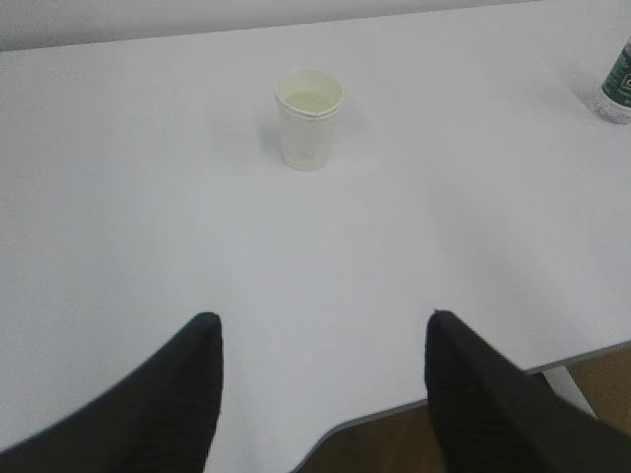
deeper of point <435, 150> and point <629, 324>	Point <435, 150>.
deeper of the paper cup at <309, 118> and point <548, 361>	The paper cup at <309, 118>.
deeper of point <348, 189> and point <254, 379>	Point <348, 189>.
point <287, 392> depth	14.3 inches.
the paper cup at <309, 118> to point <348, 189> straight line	3.3 inches.
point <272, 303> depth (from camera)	16.2 inches.
